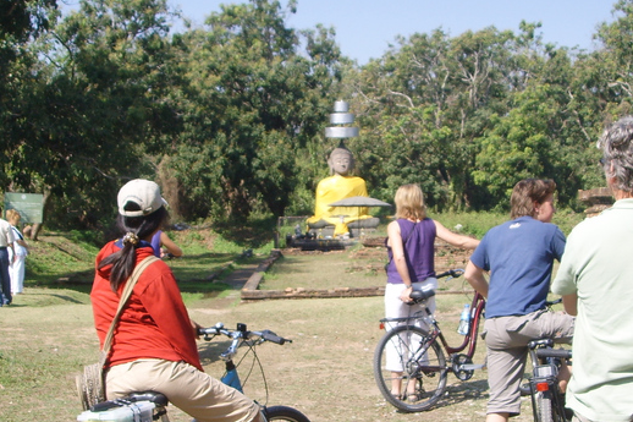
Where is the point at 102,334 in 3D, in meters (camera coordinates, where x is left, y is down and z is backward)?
(0.85, 0.49, -3.25)

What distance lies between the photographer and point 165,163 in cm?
3730

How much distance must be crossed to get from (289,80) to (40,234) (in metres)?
15.6

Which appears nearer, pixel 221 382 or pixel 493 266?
pixel 221 382

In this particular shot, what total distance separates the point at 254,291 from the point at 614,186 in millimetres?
11516

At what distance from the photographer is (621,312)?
253cm

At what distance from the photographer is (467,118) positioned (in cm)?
4755

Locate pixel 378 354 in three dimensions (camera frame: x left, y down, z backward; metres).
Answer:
(-0.47, 1.09, -6.17)

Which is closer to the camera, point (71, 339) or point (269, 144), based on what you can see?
point (71, 339)

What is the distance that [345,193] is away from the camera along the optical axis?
3291cm

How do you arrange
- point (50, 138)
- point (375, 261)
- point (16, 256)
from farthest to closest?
point (375, 261) > point (50, 138) > point (16, 256)

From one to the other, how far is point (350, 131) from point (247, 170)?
5112 mm

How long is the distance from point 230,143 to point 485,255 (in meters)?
31.6

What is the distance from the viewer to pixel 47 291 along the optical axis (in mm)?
14222

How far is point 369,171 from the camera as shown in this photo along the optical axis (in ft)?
156

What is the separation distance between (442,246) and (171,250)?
14.9 m

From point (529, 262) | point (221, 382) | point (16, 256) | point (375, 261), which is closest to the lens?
point (221, 382)

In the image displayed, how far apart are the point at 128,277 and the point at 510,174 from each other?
40335mm

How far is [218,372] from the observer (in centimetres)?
793

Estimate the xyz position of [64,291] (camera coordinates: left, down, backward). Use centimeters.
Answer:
(445, 142, -1444)

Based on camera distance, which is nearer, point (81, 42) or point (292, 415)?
point (292, 415)

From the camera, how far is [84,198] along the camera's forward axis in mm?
26381

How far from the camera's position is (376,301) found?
42.9 feet
